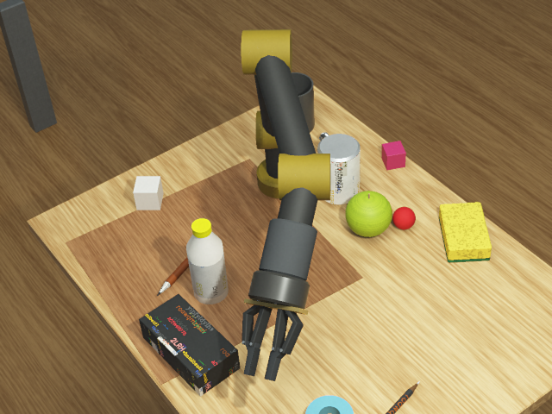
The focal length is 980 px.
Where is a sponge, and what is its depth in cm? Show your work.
Position in the image: (464, 232)
Endpoints: (443, 236), (487, 227)
Apparent span = √((487 − 443)² + (236 − 227)²) = 45 px
True span ≈ 7.6 cm
Depth = focal length × true span ÷ apparent span = 980 × 7.6 ÷ 45 = 165.5 cm
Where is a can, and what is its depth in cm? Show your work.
Position in the image: (342, 166)
Endpoints: (338, 134), (338, 203)
Apparent span = 203 − 134 = 69 px
True span ≈ 12.4 cm
Depth = focal length × true span ÷ apparent span = 980 × 12.4 ÷ 69 = 176.1 cm
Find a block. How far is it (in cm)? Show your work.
Position in the image: (148, 192)
Endpoints: (148, 176), (148, 209)
Apparent span = 209 − 176 = 33 px
True span ≈ 5.9 cm
Depth = focal length × true span ÷ apparent span = 980 × 5.9 ÷ 33 = 175.2 cm
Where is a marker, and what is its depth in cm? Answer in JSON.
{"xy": [175, 275], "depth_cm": 163.2}
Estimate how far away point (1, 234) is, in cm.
304.7
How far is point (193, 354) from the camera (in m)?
1.470
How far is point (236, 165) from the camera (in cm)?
183.9
